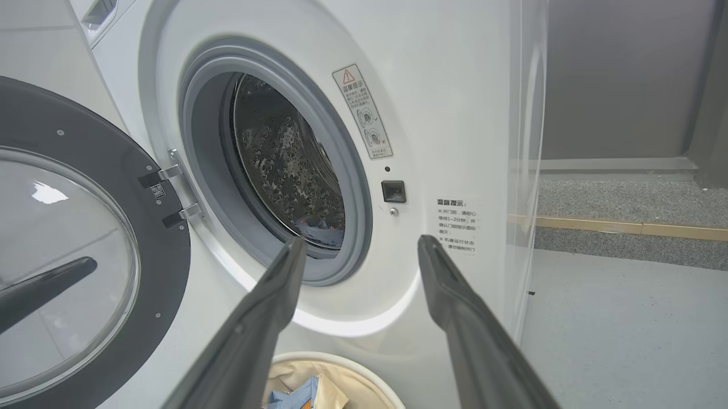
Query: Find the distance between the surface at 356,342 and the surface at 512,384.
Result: about 376 millimetres
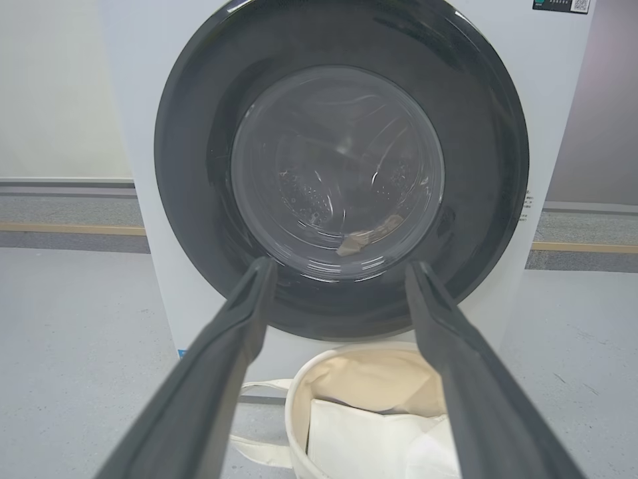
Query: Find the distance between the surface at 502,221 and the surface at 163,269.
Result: about 518 millimetres
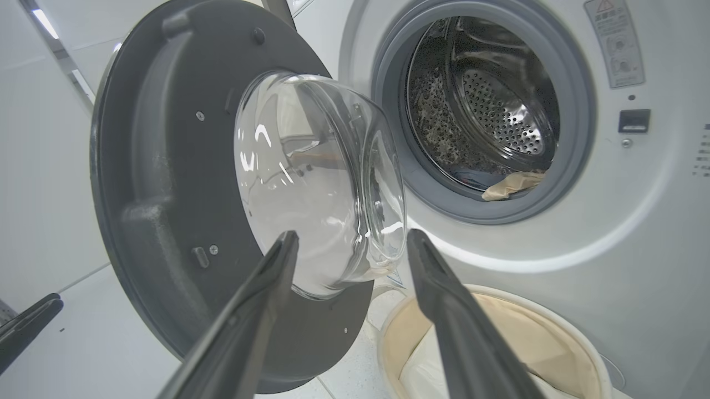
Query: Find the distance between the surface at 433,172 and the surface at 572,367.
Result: about 378 millimetres
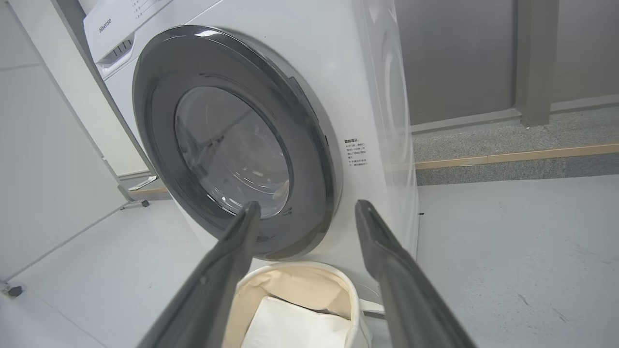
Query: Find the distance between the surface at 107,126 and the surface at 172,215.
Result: about 946 millimetres
